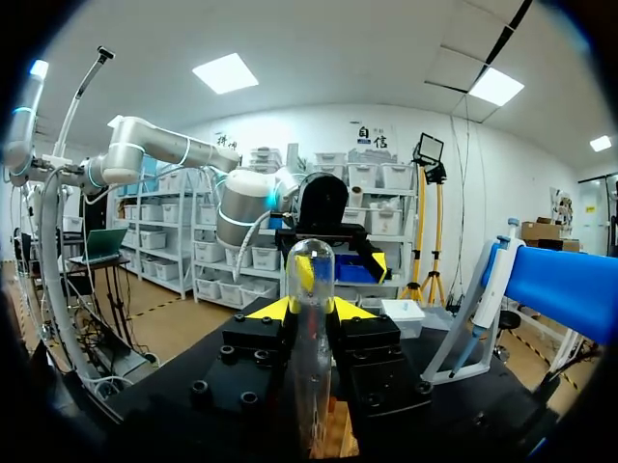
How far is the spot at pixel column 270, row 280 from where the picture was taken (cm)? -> ~226.5 centimetres
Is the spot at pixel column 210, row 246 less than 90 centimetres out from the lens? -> No
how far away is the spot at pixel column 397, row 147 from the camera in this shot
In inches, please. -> ~86.1 inches
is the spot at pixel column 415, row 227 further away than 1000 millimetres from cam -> Yes
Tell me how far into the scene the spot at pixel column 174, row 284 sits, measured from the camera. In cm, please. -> ~224.9 centimetres
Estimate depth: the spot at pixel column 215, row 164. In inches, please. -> ~24.8 inches
